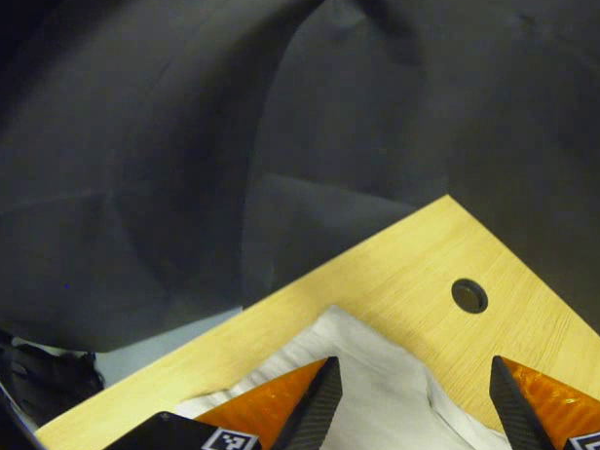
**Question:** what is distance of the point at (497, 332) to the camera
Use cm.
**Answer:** 30.3 cm.

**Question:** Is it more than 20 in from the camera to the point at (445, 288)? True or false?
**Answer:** False.

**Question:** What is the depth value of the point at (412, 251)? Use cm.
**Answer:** 38.5 cm.

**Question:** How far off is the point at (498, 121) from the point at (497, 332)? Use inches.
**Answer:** 11.7 in.

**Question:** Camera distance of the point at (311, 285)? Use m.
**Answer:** 0.337 m.

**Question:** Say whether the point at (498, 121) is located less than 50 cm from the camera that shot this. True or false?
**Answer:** True.

